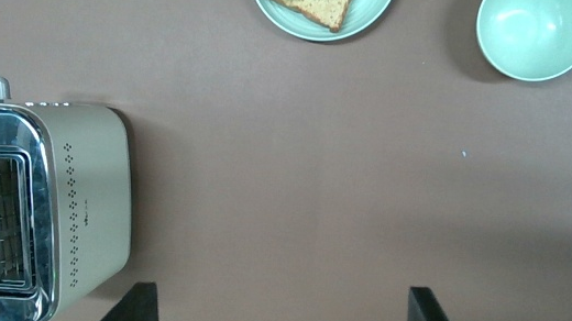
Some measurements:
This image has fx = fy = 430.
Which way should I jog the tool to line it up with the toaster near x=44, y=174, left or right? Left!
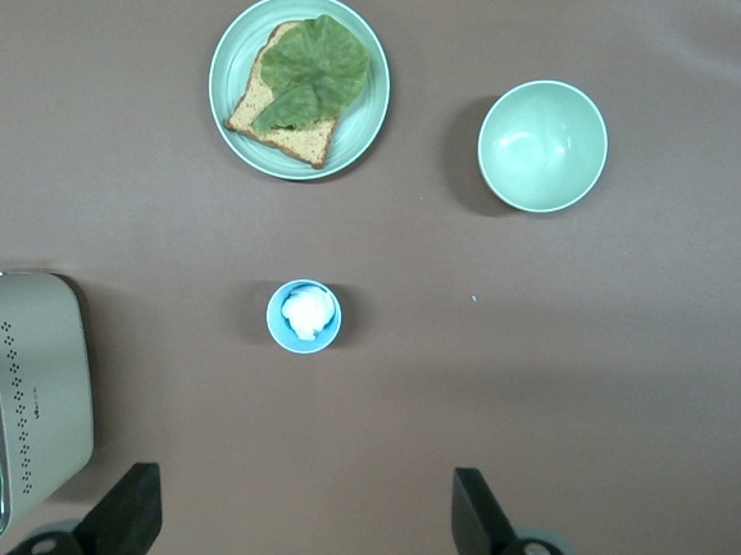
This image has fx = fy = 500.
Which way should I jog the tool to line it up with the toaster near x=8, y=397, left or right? Left!
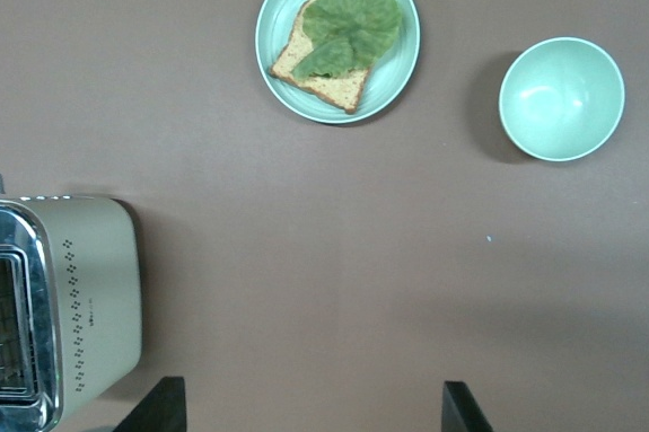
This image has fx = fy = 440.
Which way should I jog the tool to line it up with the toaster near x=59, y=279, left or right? Left!
